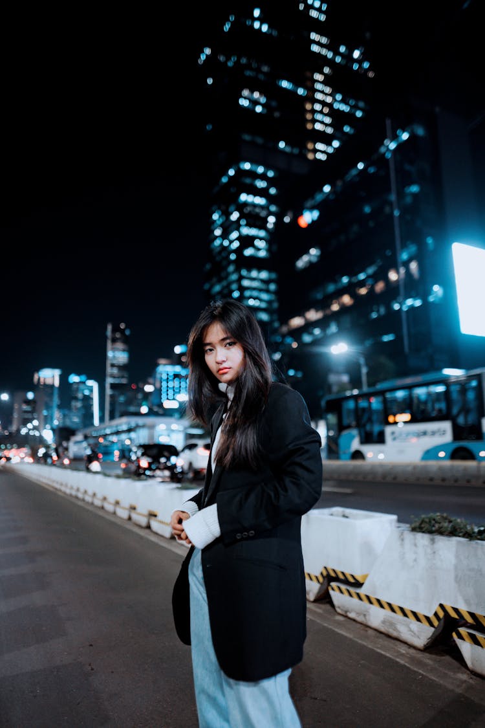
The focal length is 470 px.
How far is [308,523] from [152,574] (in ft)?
7.94

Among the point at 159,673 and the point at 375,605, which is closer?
the point at 159,673

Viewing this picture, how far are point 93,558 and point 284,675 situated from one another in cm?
626

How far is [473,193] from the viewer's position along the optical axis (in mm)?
66562

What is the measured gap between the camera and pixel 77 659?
358 centimetres

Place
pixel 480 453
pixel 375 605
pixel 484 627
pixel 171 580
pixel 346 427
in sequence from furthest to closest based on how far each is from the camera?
pixel 346 427
pixel 480 453
pixel 171 580
pixel 375 605
pixel 484 627

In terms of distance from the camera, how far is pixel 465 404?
58.0 feet

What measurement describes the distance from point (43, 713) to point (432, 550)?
9.37 ft

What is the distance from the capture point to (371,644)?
3779 millimetres

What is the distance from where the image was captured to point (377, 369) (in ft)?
156

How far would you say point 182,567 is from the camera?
1980mm

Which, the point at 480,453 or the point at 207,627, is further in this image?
the point at 480,453

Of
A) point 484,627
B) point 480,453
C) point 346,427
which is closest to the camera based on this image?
point 484,627

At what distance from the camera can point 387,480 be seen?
20484mm

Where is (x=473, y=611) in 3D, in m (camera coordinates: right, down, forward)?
(1.62, 1.73, 3.27)

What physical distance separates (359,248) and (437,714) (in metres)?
78.6

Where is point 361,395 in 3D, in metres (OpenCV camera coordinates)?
(5.88, 1.53, 23.03)

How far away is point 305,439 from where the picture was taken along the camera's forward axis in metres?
1.68

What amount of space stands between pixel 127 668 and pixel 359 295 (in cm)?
7457

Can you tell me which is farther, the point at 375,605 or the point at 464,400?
the point at 464,400

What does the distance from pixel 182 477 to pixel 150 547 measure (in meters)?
11.1

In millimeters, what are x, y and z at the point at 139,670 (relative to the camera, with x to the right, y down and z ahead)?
(-743, 2209, 3369)

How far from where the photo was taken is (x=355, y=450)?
23484 millimetres
